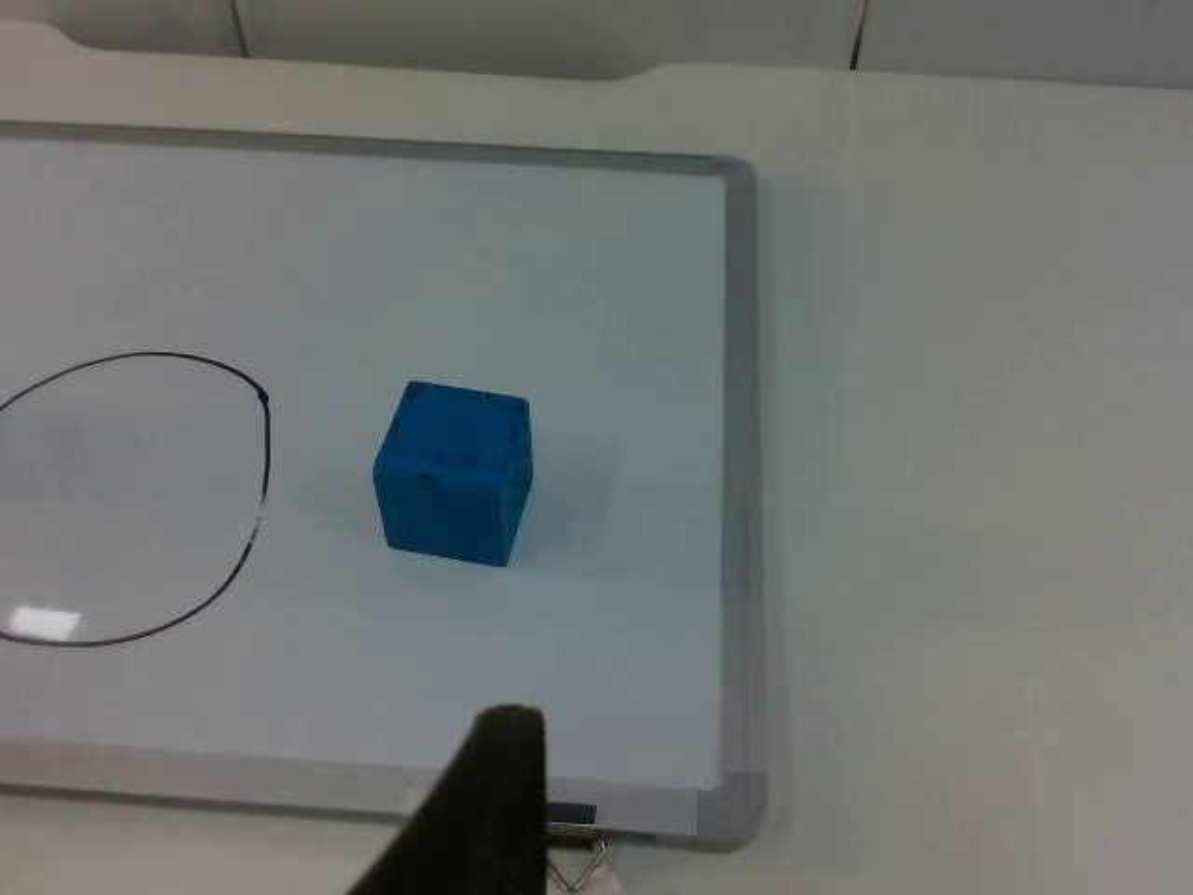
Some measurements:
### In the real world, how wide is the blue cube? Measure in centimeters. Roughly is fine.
6 cm

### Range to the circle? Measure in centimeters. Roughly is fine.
50 cm

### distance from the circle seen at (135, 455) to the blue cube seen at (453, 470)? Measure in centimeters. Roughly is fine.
17 cm

